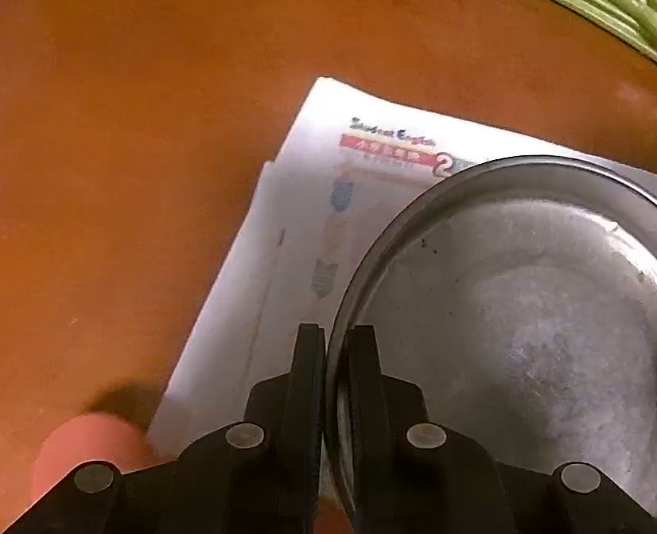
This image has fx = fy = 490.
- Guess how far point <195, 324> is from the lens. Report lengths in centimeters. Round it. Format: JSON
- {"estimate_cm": 19}
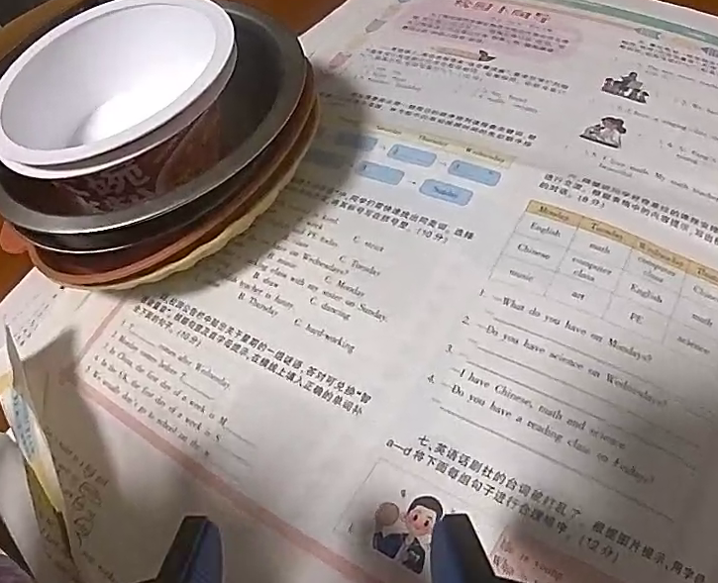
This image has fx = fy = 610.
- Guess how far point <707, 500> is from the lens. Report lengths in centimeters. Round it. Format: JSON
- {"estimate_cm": 16}
